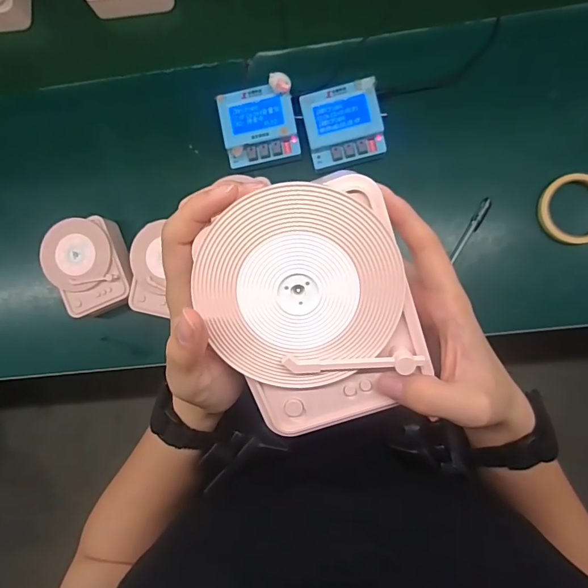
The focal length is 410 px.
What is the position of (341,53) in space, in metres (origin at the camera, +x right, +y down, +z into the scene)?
(0.067, -0.334, 0.576)

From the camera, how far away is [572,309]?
0.598 metres

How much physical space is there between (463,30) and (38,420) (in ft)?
5.823

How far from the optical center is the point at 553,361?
167.4 cm

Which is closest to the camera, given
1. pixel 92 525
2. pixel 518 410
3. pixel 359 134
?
pixel 518 410

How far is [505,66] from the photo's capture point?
1.957 feet

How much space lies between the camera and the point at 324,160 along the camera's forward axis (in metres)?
0.578

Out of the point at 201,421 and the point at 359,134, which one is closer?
the point at 201,421

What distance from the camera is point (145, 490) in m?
0.299

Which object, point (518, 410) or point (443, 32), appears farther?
point (443, 32)

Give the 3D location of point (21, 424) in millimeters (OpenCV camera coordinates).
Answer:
(-1011, 483, 1537)

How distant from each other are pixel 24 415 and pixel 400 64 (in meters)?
1.680

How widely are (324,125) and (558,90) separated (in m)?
0.345

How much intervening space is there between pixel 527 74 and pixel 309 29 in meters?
0.325

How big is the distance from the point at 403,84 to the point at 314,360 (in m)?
0.515

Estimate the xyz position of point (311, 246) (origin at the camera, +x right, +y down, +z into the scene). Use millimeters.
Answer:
(8, -22, 195)

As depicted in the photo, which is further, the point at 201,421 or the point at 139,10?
the point at 139,10

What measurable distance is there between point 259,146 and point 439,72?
279 millimetres

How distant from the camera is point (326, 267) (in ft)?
0.649

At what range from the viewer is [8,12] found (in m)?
0.629

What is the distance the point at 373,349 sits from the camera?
0.210 m

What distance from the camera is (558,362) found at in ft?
5.433

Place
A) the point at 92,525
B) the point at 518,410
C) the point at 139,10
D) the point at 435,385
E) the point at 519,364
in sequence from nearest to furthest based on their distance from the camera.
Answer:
1. the point at 435,385
2. the point at 518,410
3. the point at 92,525
4. the point at 139,10
5. the point at 519,364
